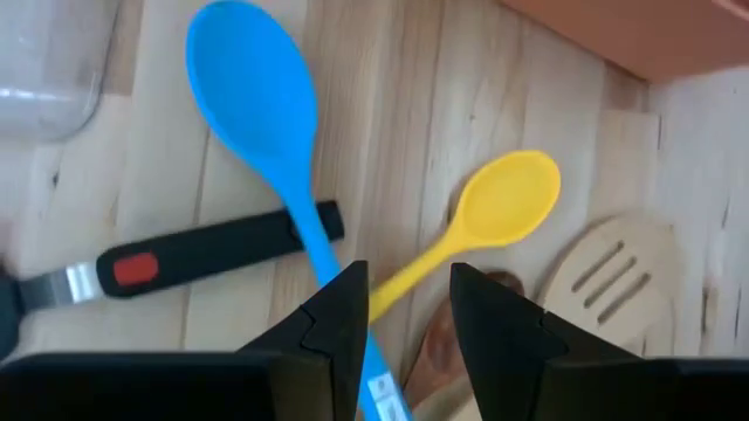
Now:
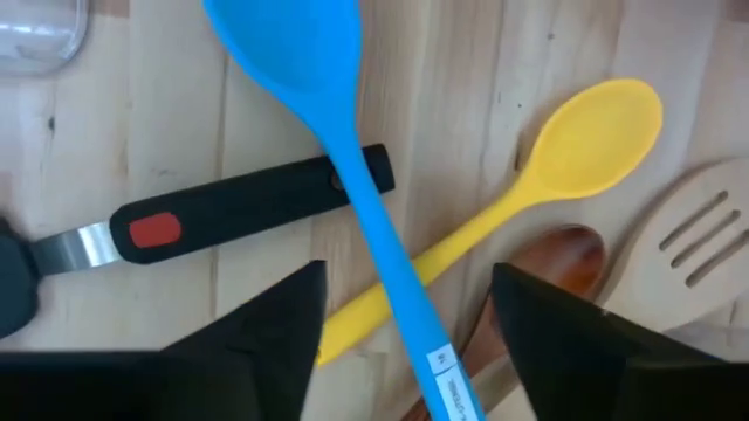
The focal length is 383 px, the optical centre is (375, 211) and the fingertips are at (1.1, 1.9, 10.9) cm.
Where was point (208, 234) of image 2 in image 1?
[182, 272]
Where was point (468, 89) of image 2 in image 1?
[407, 157]
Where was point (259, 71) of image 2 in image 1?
[232, 141]
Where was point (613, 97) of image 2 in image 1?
[521, 165]
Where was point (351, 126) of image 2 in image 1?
[306, 184]
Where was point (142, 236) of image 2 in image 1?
[123, 274]
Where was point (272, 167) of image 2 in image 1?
[241, 218]
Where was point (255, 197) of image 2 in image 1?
[225, 241]
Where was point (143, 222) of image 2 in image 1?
[126, 261]
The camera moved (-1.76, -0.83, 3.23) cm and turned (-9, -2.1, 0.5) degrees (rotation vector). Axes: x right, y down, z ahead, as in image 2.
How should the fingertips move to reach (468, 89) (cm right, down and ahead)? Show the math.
In image 1: (407, 157)
Lens distortion: small
With the camera's turn undone = (407, 157) rotated by (9, 2.1, -0.5) degrees = (422, 93)
Shift in x = 422 - 468 = -46 px
Pixels from centre = 422 - 375 = 47 px
Depth = (focal length * move right - pixels from centre * move ahead) / shift = (383 * (-1.76) - 47 * 3.23) / (-46) = (-674.08 - 151.81) / (-46) = -825.89 / (-46) = 18.0 cm
Right of the camera = (x - centre x) * depth / focal length = (468 - 375) * 18.0 / 383 = 4.4 cm
Down from the camera = (y - centre y) * depth / focal length = (89 - 211) * 18.0 / 383 = -5.7 cm
From the fingertips = (right, down, depth) - fingertips = (4.4, -5.7, 18.0) - (1.1, 1.9, 10.9) = (3.3, -7.6, 7.1) cm
Is that point where the fingertips would close? no
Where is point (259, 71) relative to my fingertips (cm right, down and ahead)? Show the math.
In image 1: (232, 141)
Lens distortion: small
With the camera's turn undone = (232, 141) rotated by (9, 2.1, -0.5) degrees = (241, 79)
Shift in x = 241 - 259 = -18 px
Pixels from centre = 241 - 375 = -134 px
Depth = (focal length * move right - pixels from centre * move ahead) / shift = (383 * (-1.76) - (-134) * 3.23) / (-18) = (-674.08 - (-432.82)) / (-18) = -241.26 / (-18) = 13.4 cm
Right of the camera = (x - centre x) * depth / focal length = (259 - 375) * 13.4 / 383 = -4.1 cm
Down from the camera = (y - centre y) * depth / focal length = (71 - 211) * 13.4 / 383 = -4.9 cm
From the fingertips = (right, down, depth) - fingertips = (-4.1, -4.9, 13.4) - (1.1, 1.9, 10.9) = (-5.2, -6.8, 2.5) cm
Is that point where the fingertips would close? no
